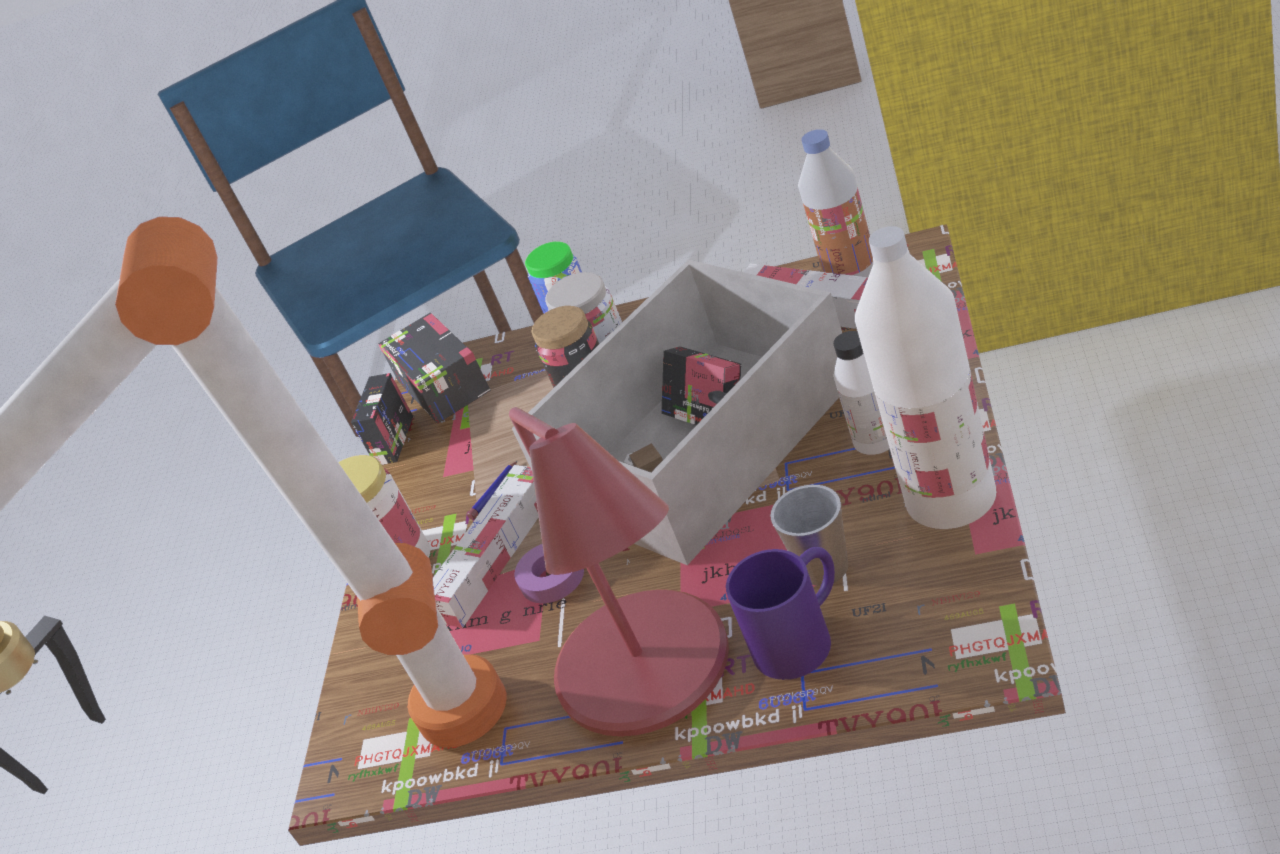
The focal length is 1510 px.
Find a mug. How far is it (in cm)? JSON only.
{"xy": [788, 625], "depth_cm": 131.8}
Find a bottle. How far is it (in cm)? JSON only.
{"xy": [858, 395], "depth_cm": 149.9}
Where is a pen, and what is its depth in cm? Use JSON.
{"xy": [489, 493], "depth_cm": 167.9}
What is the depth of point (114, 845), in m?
2.565
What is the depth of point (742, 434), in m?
1.524
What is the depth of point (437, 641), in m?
1.368
